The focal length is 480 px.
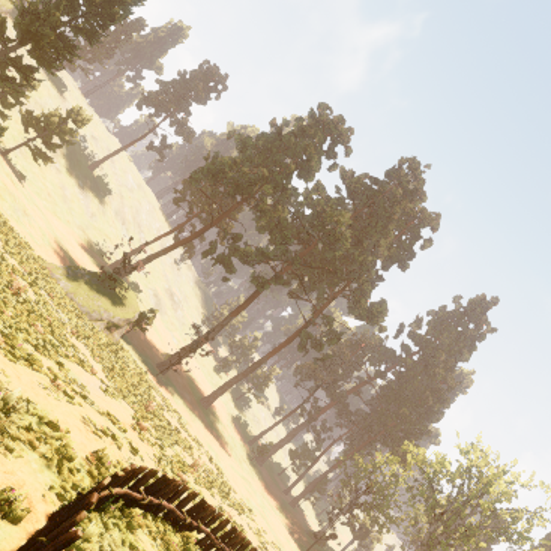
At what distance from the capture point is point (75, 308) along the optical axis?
107 feet

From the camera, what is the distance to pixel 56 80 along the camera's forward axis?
271 ft

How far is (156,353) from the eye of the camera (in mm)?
52962

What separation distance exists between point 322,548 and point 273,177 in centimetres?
4365

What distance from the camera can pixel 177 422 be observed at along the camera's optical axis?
116 feet

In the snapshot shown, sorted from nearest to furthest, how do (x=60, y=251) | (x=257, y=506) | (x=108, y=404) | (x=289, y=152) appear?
1. (x=108, y=404)
2. (x=257, y=506)
3. (x=60, y=251)
4. (x=289, y=152)

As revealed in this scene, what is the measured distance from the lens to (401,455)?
61.3 m

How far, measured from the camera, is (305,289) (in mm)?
53688

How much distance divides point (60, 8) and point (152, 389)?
26.8 m

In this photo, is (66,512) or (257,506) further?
(257,506)

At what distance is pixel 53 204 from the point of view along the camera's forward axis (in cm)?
5665

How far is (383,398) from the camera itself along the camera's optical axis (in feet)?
212

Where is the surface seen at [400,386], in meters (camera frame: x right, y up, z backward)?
(17.69, -15.82, -65.02)

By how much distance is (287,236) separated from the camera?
46955 millimetres

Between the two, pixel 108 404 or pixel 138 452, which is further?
pixel 108 404

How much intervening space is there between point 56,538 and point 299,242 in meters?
48.8

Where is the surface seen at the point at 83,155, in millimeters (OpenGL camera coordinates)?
(-27677, 16818, -75935)

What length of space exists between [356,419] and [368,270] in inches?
1096

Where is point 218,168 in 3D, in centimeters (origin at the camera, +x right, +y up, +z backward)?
(-492, 923, -4567)

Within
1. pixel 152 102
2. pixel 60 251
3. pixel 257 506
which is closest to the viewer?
pixel 257 506

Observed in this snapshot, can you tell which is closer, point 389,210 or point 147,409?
point 147,409

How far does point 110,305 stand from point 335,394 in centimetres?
4141

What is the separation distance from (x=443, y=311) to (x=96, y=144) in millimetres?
61566
